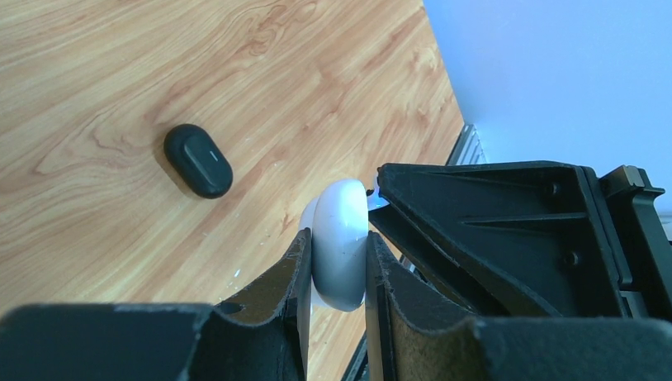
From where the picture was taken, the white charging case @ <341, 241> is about 5.2 in away.
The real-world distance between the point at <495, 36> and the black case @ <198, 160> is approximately 24.1 in.
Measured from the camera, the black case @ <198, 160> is 11.4 in away.
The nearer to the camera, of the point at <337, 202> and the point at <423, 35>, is the point at <337, 202>.
